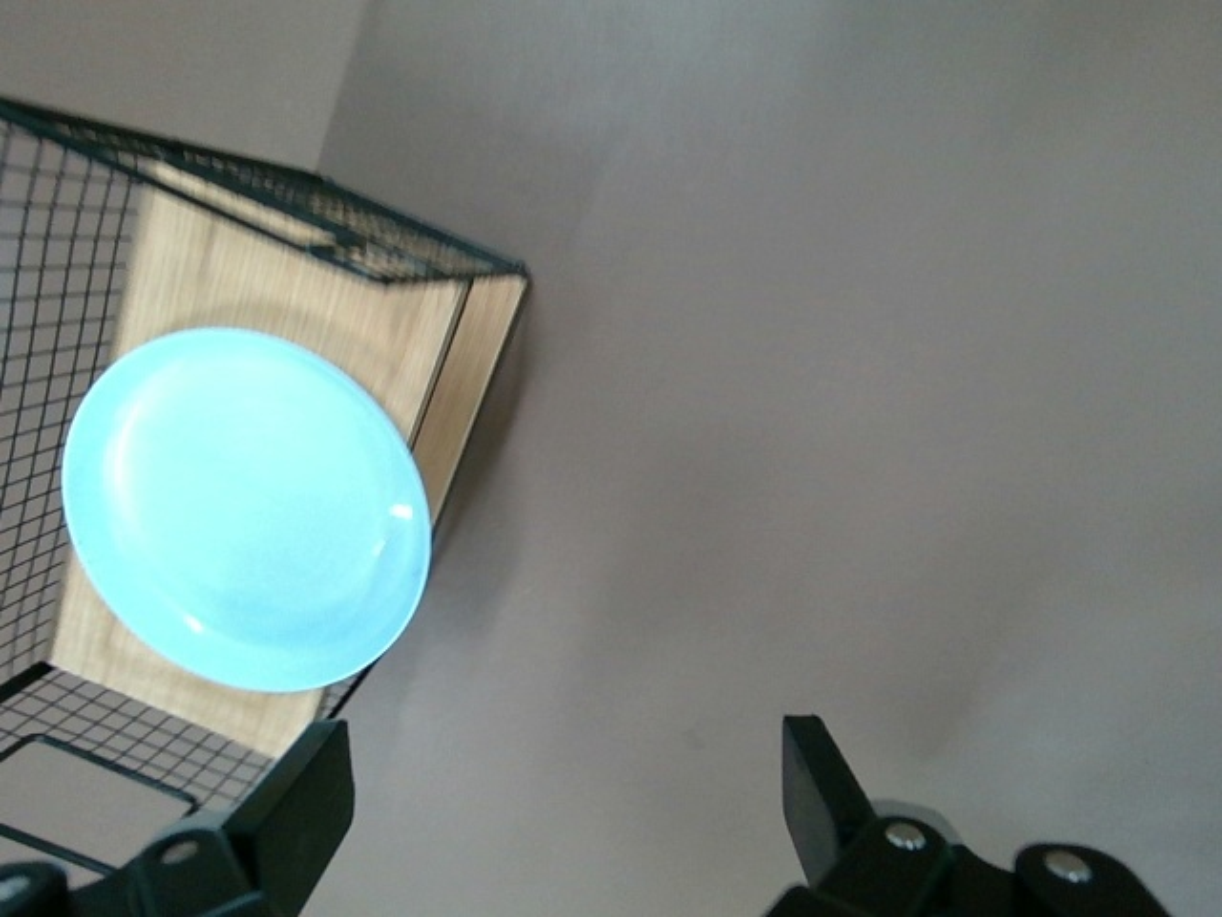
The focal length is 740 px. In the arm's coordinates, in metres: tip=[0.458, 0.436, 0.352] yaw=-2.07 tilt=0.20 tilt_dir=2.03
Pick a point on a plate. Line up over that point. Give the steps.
Plate: pixel (249, 507)
Spot straight below the gripper: (653, 407)
Error right in the picture ≈ -0.190 m
Error up in the picture ≈ -0.017 m
Picture right, in the arm's axes = (cos(yaw), sin(yaw)) = (cos(-2.07), sin(-2.07)) = (-0.479, -0.878)
Picture up, in the arm's axes = (-sin(yaw), cos(yaw)) = (0.878, -0.479)
Move = error right * picture right + error up * picture up = -0.190 * (-0.479, -0.878) + (-0.017) * (0.878, -0.479) = (0.076, 0.175) m
Target = tip + move = (0.458, 0.436) + (0.076, 0.175) = (0.534, 0.611) m
Length of the move = sqrt(0.076^2 + 0.175^2) = 0.191 m
Lined up to begin with (within 0.02 m)? 0.191 >= 0.02, so no
